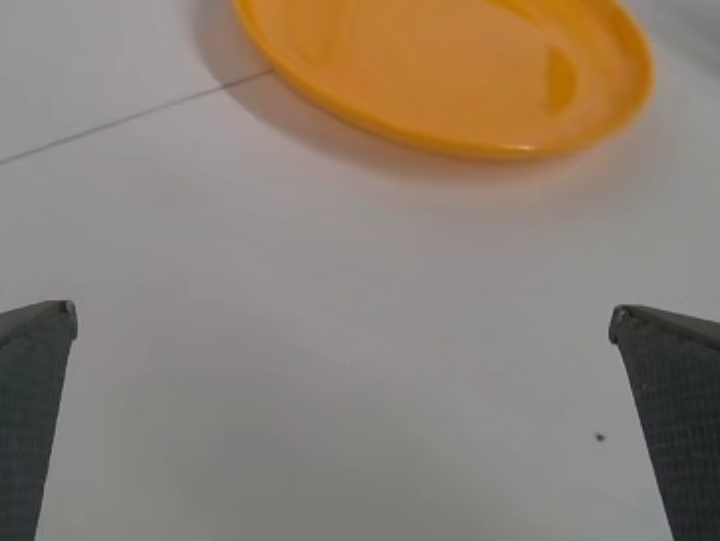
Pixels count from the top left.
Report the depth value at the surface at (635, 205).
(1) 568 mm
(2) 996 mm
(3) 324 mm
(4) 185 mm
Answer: 3
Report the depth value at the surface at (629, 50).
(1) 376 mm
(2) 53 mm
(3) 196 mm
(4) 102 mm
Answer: 1
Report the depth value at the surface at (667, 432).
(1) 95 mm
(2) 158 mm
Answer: 1
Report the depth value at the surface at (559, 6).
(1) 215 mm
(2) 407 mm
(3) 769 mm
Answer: 2
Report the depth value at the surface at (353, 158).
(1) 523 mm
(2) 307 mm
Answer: 2
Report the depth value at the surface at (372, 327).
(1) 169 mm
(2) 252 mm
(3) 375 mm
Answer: 2
